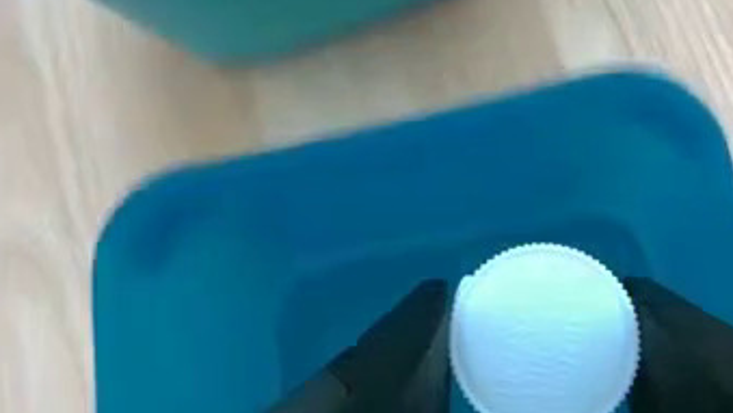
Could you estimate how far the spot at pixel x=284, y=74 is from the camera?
22.6 cm
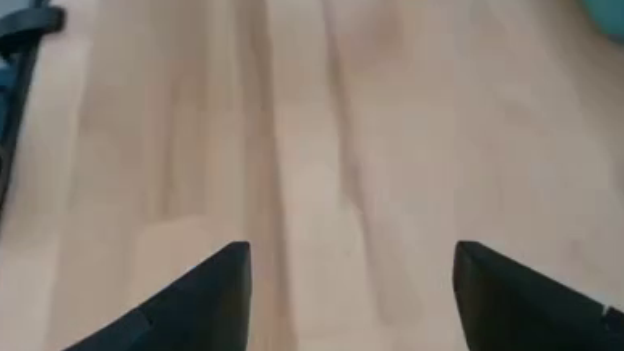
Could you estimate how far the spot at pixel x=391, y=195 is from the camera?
30.2 cm
